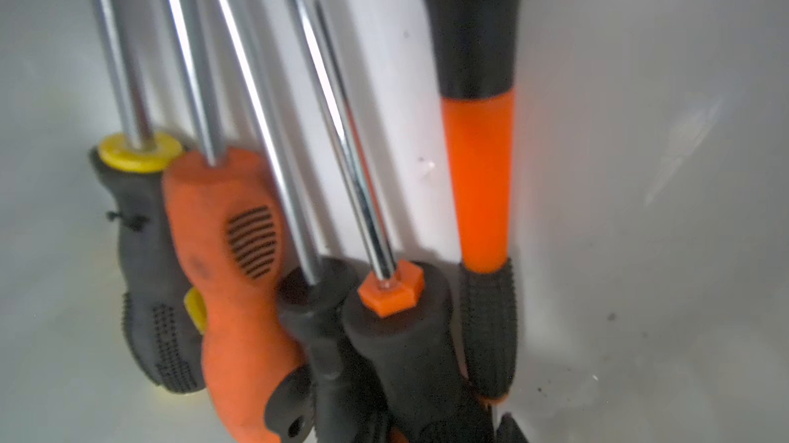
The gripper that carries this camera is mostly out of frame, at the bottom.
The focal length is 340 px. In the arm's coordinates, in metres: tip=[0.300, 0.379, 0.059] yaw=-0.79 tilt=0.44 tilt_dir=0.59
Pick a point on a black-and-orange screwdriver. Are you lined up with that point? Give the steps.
Black-and-orange screwdriver: at (424, 362)
Where the gripper would land: (441, 435)
Offset right in the image: about -0.006 m
Offset up in the image: about 0.025 m
Image right, in the arm's axes = (cos(yaw), sin(yaw)) = (cos(-0.79), sin(-0.79)) = (0.704, -0.710)
Image up, in the arm's axes = (-sin(yaw), cos(yaw)) = (0.710, 0.704)
Move = offset right * image right + offset up * image up = -0.006 * (0.704, -0.710) + 0.025 * (0.710, 0.704) = (0.014, 0.022) m
Goal = tip + move = (0.300, 0.379) + (0.014, 0.022) = (0.314, 0.401) m
Distance to move = sqrt(0.014^2 + 0.022^2) = 0.026 m
Lined up (within 0.02 m)? 0.026 >= 0.02, so no
